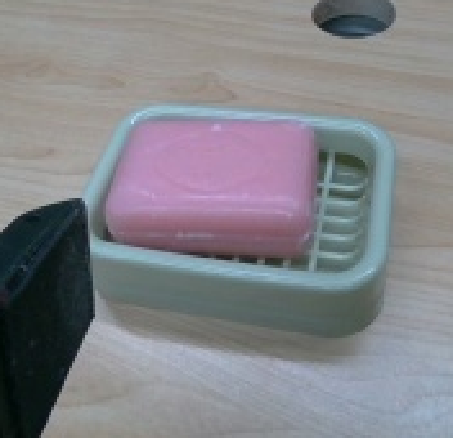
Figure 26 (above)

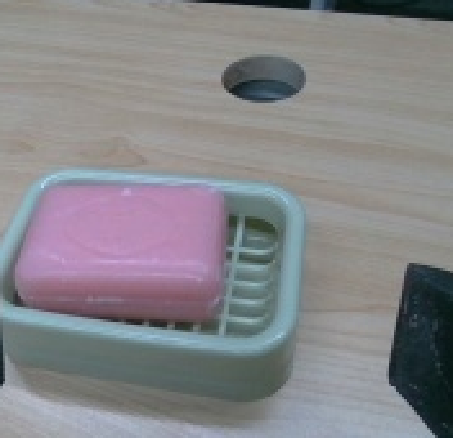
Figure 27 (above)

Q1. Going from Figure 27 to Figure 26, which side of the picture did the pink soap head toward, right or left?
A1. Right.

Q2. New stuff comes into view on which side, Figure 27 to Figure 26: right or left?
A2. Left.

